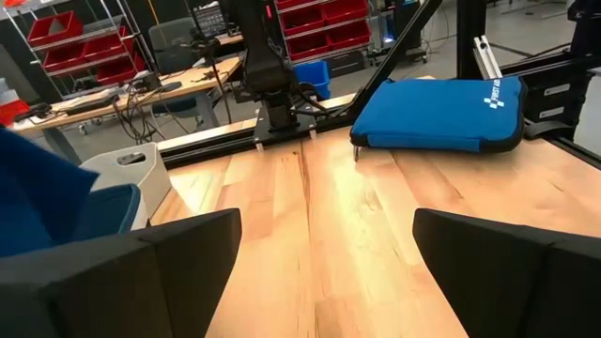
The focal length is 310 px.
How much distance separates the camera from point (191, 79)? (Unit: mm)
around 1843 millimetres
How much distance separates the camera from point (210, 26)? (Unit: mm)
around 3272 millimetres
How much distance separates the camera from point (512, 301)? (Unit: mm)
around 68 millimetres
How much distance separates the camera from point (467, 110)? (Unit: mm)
around 413 millimetres
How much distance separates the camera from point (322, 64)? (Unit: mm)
around 1967 millimetres
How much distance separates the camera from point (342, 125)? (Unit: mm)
around 599 millimetres
